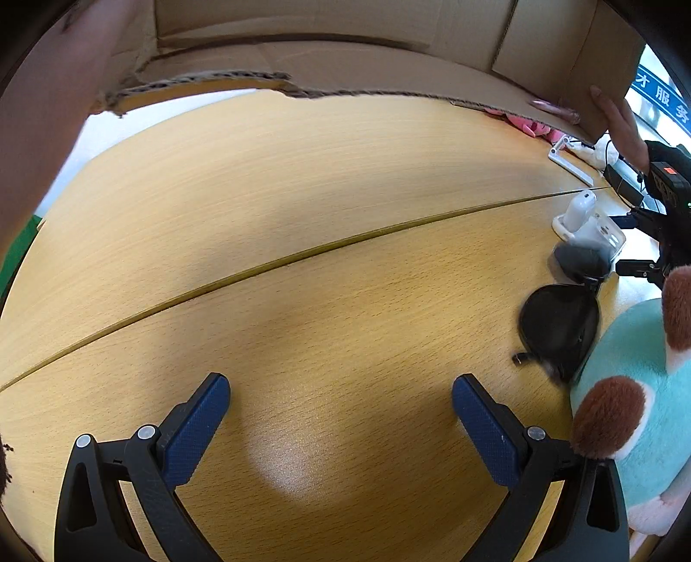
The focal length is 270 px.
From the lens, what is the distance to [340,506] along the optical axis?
0.084 m

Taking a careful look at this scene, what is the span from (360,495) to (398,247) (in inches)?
5.64

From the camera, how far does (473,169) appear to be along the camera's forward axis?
0.795ft

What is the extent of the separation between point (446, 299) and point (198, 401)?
0.441 feet

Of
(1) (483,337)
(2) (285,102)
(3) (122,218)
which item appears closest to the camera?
(1) (483,337)

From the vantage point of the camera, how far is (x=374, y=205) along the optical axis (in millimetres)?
186

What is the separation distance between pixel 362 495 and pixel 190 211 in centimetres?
23.5

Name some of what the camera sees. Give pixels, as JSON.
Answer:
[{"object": "teal plush toy", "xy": [639, 389]}, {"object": "cardboard box", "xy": [345, 56]}]

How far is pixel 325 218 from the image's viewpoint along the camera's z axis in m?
0.177

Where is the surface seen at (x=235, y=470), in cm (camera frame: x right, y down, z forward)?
(-4.6, 7.5, 9.1)

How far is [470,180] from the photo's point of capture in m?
0.224

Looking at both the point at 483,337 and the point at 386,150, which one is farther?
the point at 386,150

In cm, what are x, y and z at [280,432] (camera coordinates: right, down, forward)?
(-2.6, 5.9, 10.4)

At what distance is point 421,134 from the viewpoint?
29.8 cm

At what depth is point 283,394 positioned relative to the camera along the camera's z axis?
11.5 centimetres

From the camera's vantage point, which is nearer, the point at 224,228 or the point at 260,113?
the point at 224,228

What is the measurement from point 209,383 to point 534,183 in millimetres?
375

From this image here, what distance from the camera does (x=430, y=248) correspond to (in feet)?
0.552
